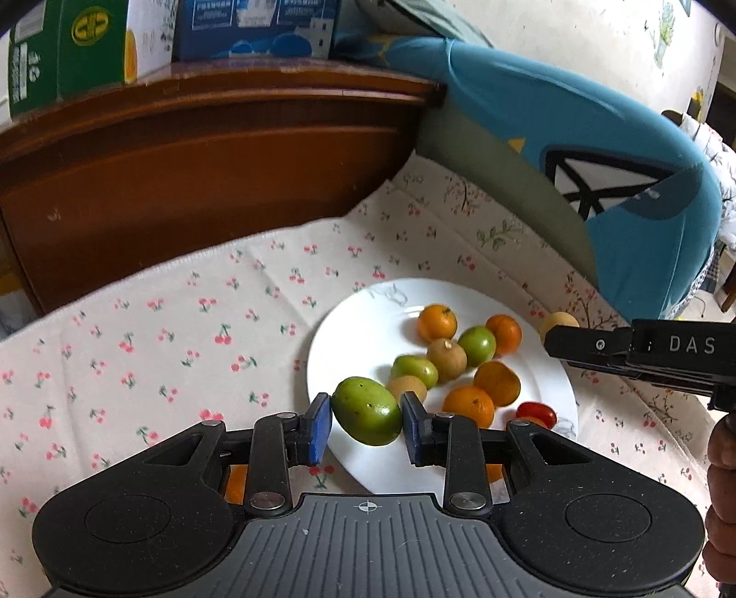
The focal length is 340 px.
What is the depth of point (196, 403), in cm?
19.5
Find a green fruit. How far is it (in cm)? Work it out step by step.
Position in the image: (364, 407)
Opposite edges: (339, 383), (394, 439)
Size in the image = sqrt((394 - 339)**2 + (439 - 383)**2) = 78 px
Actual size ~ 3.5 cm
Distance = focal length * actual size / size in the image = 340 * 3.5 / 78 = 15.3 cm
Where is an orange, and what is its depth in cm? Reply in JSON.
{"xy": [468, 401], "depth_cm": 19.9}
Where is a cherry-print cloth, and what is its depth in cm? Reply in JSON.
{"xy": [205, 335], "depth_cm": 23.3}
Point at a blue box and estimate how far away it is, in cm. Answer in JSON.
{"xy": [302, 34], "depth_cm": 35.6}
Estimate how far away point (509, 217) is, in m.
0.281
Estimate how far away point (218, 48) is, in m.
0.352
